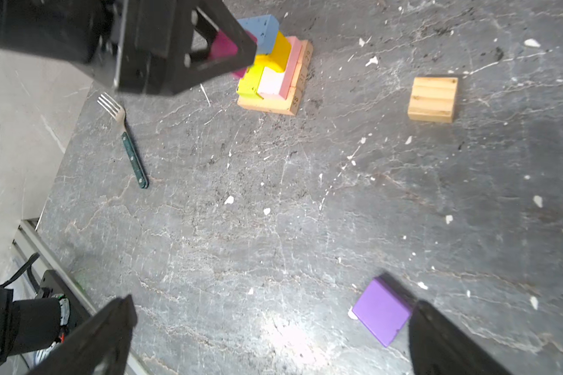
- tool tip to the tan cube seen at column 431, row 100 along axis: 0.148 m.
- the tan cube seen at column 431, row 100 horizontal side vs hand: Right.
- the purple block seen at column 379, row 309 left/right from fingers: Right by 0.077 m.
- the purple block seen at column 379, row 309 forward separation from the fingertips along the approach axis: 0.069 m.
